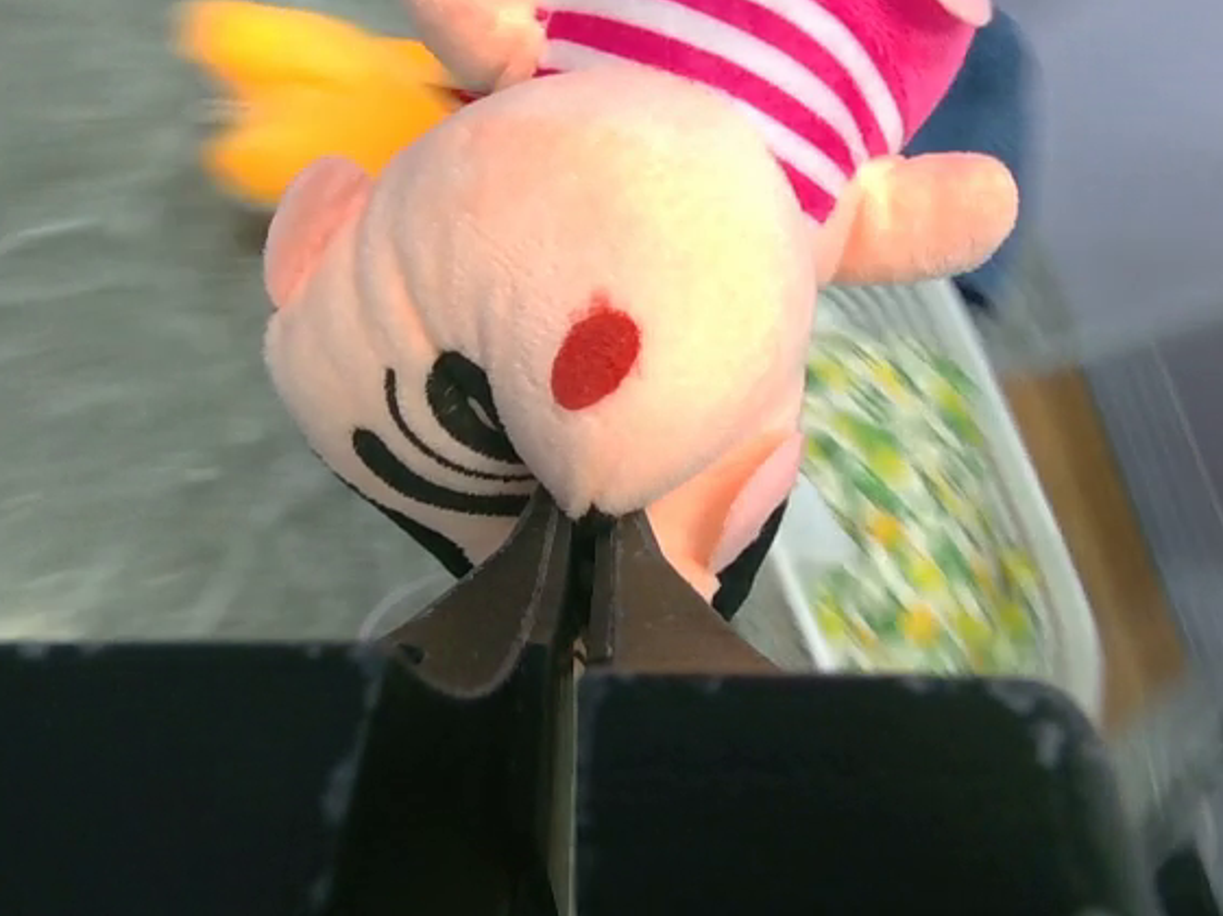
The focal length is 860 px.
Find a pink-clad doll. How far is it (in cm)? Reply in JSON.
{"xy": [563, 297], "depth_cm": 12.3}
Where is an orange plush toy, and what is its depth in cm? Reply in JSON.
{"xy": [317, 88], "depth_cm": 35.7}
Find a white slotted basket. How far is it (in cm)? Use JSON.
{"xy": [927, 312], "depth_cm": 57.7}
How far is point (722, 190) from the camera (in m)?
0.130
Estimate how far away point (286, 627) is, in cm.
36.5
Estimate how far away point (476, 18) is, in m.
0.157
